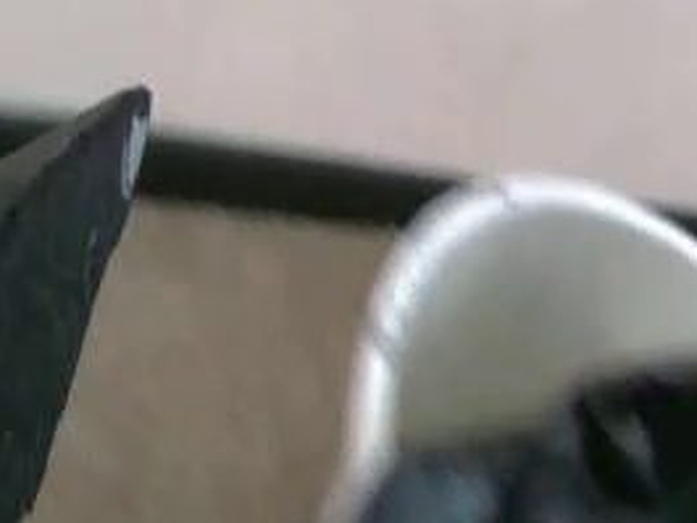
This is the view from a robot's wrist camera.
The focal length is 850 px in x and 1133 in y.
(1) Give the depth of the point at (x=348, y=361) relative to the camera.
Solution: approximately 65.5 centimeters
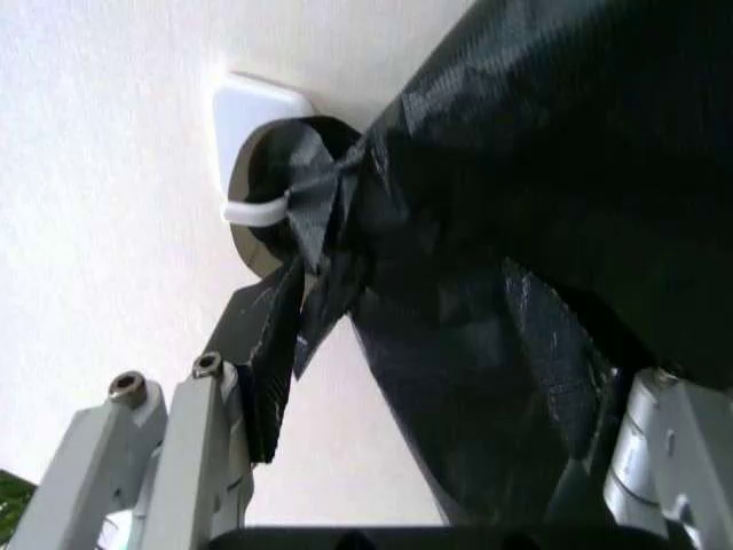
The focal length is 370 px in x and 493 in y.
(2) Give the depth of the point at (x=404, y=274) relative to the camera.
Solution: approximately 14.9 centimeters
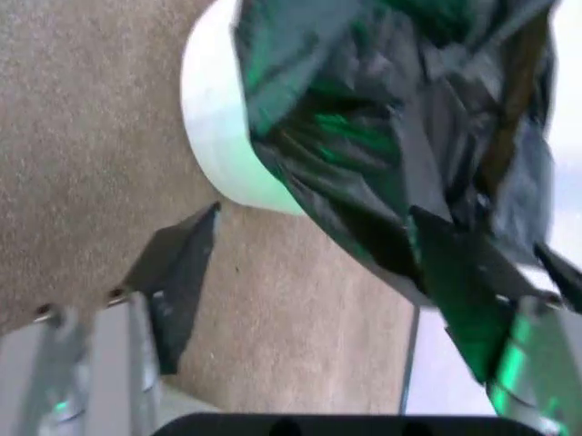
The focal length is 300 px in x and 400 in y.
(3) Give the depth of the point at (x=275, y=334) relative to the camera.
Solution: approximately 47.6 centimeters
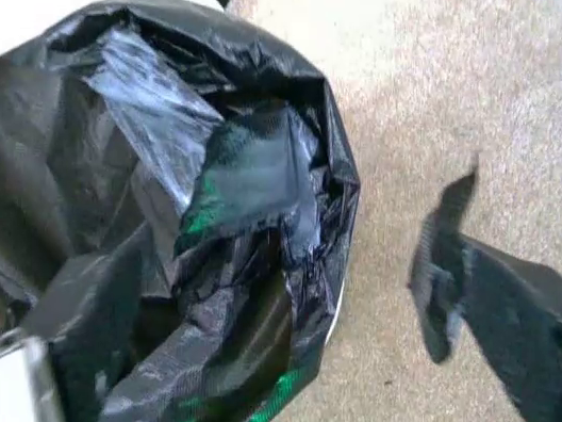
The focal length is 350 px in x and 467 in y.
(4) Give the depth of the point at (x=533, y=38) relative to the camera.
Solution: approximately 37.9 centimeters
